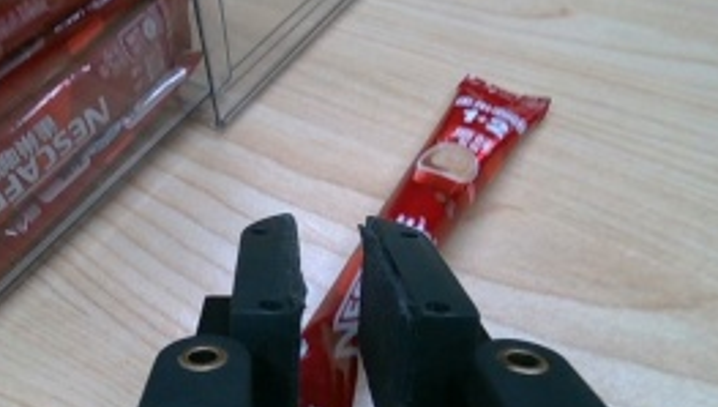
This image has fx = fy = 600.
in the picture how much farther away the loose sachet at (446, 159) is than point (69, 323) 2.1 cm
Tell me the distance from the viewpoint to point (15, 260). 13.6 cm
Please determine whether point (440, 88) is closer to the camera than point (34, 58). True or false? False
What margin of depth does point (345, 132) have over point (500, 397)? 11.6 cm
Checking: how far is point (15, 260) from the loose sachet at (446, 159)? 11.1 cm
